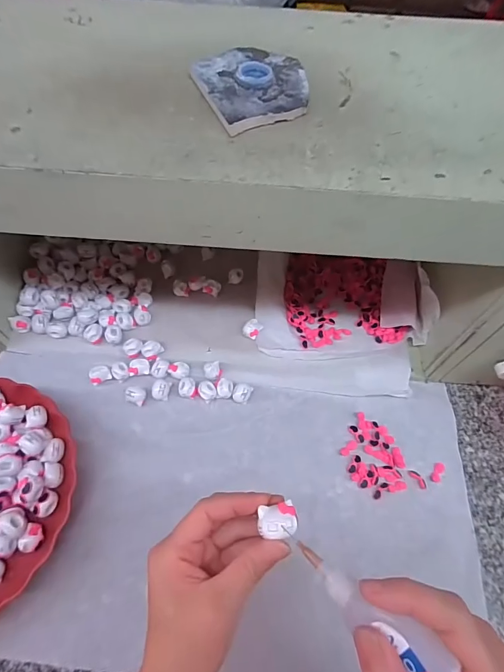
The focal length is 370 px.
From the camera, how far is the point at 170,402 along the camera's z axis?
1.510 feet

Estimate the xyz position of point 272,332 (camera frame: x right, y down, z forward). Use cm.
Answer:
(2.8, -0.4, 49.3)

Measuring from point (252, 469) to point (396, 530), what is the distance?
17.1 centimetres

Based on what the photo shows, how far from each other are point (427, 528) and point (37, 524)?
16.36 inches

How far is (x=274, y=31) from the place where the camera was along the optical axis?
1.145 ft

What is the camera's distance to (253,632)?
35.3 centimetres

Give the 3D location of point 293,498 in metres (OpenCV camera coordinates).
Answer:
(0.047, 0.185, 0.414)

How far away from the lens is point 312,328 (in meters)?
0.51

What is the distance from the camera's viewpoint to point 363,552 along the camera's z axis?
38.7cm

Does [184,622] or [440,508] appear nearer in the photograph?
[184,622]

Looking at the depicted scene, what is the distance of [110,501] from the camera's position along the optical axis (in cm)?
39.5

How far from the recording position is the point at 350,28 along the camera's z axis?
374 millimetres

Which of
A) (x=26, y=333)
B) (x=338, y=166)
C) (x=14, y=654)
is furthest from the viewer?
(x=26, y=333)

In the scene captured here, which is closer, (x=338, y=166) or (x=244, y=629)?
(x=338, y=166)

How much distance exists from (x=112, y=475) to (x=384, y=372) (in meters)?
0.36

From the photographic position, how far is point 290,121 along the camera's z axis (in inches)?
10.88

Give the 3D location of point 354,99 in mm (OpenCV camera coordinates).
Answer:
(83, -192, 298)

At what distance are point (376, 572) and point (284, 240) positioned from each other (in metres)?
0.35

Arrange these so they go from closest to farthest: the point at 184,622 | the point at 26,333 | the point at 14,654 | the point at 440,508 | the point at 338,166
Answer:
the point at 184,622 → the point at 338,166 → the point at 14,654 → the point at 440,508 → the point at 26,333

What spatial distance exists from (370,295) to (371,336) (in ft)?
0.22

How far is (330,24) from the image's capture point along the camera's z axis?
37.4 cm

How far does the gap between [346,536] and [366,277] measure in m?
0.35

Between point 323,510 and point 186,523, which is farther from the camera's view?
point 323,510
